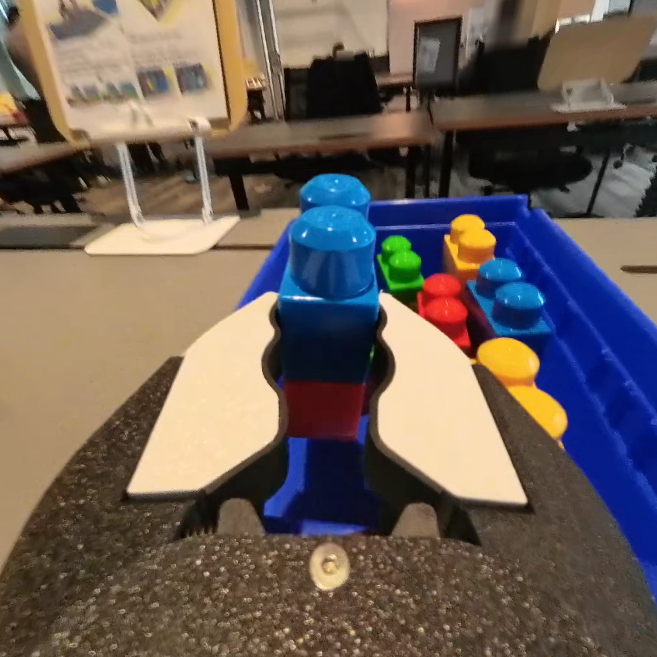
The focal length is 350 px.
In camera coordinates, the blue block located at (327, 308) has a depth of 4.3 inches.
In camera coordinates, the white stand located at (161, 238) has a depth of 22.8 inches.
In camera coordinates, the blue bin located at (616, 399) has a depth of 7.2 inches.
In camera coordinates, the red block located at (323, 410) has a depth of 5.5 inches.
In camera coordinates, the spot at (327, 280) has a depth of 4.1 inches.
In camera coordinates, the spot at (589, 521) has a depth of 2.3 inches.
